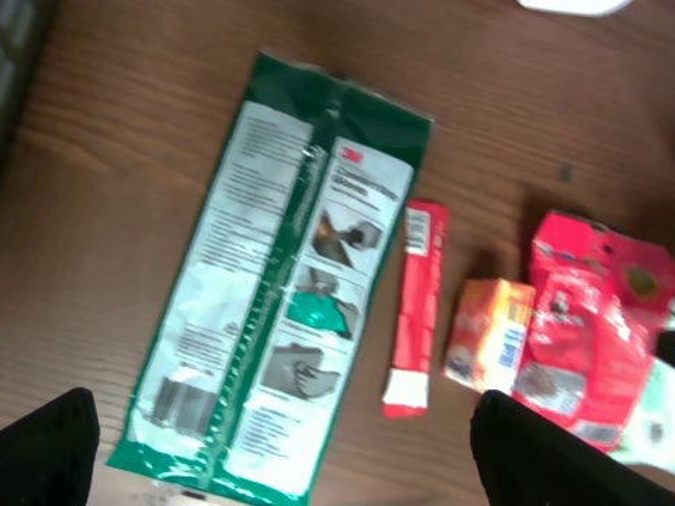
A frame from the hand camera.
To tap the barcode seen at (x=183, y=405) on the edge farthest from the gripper, which edge should the gripper aim for, right or left as seen by the camera? left
If the photo were rotated 360 degrees, which side would the barcode end up on, left or right? left
